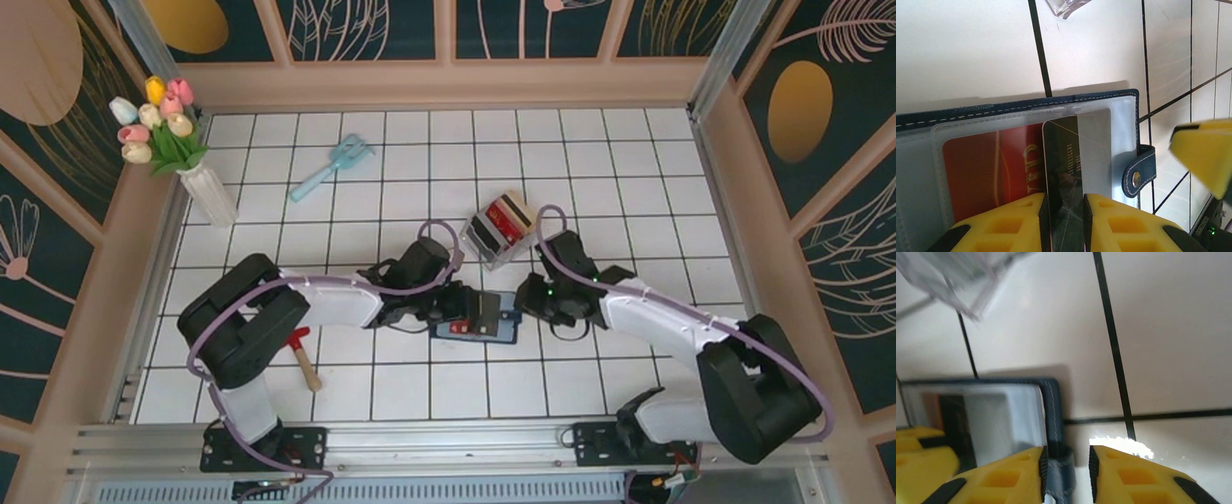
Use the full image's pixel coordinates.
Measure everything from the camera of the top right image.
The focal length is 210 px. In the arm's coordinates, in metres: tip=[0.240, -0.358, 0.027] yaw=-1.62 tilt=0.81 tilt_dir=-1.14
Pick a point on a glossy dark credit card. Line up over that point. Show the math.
Glossy dark credit card: at (1063, 157)
Going straight down, the gripper lands at: (1059, 199)
Gap right in the picture: about 0.004 m
Gap up in the picture: about 0.018 m
Picture right, in the arm's axes = (cos(yaw), sin(yaw)) = (cos(-1.62), sin(-1.62)) = (-0.049, -0.999)
Picture up, in the arm's axes = (-sin(yaw), cos(yaw)) = (0.999, -0.049)
Move = gap right * picture right + gap up * picture up = 0.004 * (-0.049, -0.999) + 0.018 * (0.999, -0.049) = (0.018, -0.005) m
Target = tip + move = (0.240, -0.358) + (0.018, -0.005) = (0.258, -0.363) m
Distance to move = sqrt(0.018^2 + (-0.005)^2) = 0.019 m
Lined up to begin with (within 0.02 m)? 0.019 < 0.02, so yes
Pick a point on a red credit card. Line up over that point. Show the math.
Red credit card: at (990, 173)
Going straight down, the gripper lands at: (1059, 199)
Gap right in the picture: about -0.030 m
Gap up in the picture: about 0.019 m
Picture right, in the arm's axes = (cos(yaw), sin(yaw)) = (cos(-1.62), sin(-1.62)) = (-0.049, -0.999)
Picture up, in the arm's axes = (-sin(yaw), cos(yaw)) = (0.999, -0.049)
Move = gap right * picture right + gap up * picture up = -0.030 * (-0.049, -0.999) + 0.019 * (0.999, -0.049) = (0.020, 0.029) m
Target = tip + move = (0.240, -0.358) + (0.020, 0.029) = (0.260, -0.329) m
Distance to move = sqrt(0.020^2 + 0.029^2) = 0.035 m
Lined up to begin with (within 0.02 m)? 0.035 >= 0.02, so no
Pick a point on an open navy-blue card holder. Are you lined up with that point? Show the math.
Open navy-blue card holder: at (1027, 106)
Going straight down, the gripper lands at: (1059, 199)
Gap right in the picture: about -0.012 m
Gap up in the picture: about 0.042 m
Picture right, in the arm's axes = (cos(yaw), sin(yaw)) = (cos(-1.62), sin(-1.62)) = (-0.049, -0.999)
Picture up, in the arm's axes = (-sin(yaw), cos(yaw)) = (0.999, -0.049)
Move = gap right * picture right + gap up * picture up = -0.012 * (-0.049, -0.999) + 0.042 * (0.999, -0.049) = (0.043, 0.010) m
Target = tip + move = (0.240, -0.358) + (0.043, 0.010) = (0.283, -0.348) m
Distance to move = sqrt(0.043^2 + 0.010^2) = 0.044 m
Lined up (within 0.02 m)? 0.044 >= 0.02, so no
